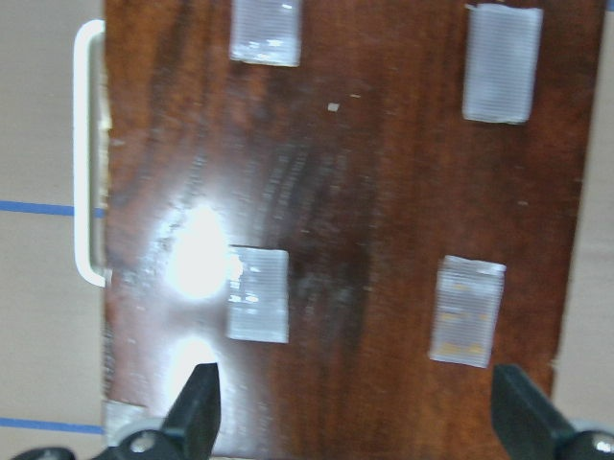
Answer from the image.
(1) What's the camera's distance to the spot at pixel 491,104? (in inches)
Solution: 9.3
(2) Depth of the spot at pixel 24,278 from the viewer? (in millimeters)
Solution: 462
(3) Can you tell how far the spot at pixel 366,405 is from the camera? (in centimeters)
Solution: 25.9
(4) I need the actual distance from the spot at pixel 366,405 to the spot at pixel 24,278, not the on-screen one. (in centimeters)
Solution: 39.1
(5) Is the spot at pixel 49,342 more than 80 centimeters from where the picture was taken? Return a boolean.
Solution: False
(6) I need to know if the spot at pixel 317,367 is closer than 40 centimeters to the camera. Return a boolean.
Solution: True
